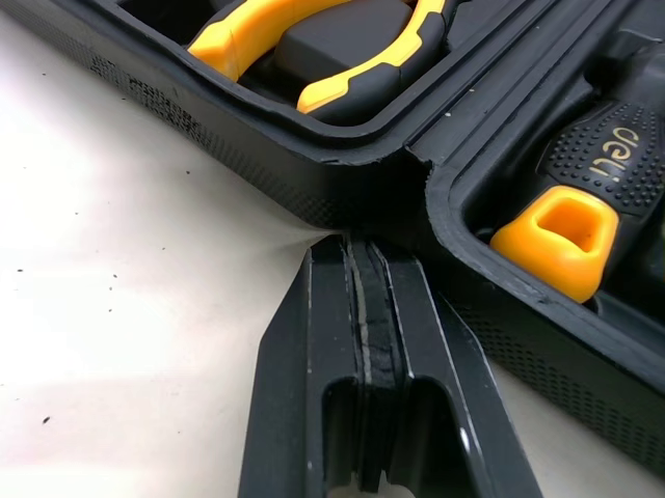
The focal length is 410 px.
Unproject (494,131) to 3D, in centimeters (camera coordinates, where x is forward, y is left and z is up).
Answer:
(7.8, -3.1, 2.3)

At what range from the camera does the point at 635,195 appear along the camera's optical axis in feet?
0.26

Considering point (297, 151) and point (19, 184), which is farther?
point (19, 184)

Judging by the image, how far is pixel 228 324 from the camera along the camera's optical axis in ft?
0.29

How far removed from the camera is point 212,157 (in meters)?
0.11

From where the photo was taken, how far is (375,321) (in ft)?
0.20

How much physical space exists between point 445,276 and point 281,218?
48mm

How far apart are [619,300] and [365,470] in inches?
2.72

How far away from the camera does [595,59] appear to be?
0.10m

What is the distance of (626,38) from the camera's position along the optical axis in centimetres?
10.5

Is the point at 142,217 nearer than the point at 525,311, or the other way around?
the point at 525,311

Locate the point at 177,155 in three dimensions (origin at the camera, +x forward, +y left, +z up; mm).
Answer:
(110, 42, 25)

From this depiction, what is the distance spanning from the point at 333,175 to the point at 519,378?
5.4cm

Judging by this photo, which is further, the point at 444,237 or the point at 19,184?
the point at 19,184

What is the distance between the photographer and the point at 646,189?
3.12 inches

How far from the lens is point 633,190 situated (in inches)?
3.08

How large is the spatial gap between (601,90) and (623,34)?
0.062 feet

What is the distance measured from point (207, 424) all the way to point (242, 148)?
0.183 feet

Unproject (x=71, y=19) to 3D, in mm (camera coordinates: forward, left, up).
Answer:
(96, 62, 54)

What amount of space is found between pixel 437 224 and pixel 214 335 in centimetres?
5.3

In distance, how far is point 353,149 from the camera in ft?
0.24
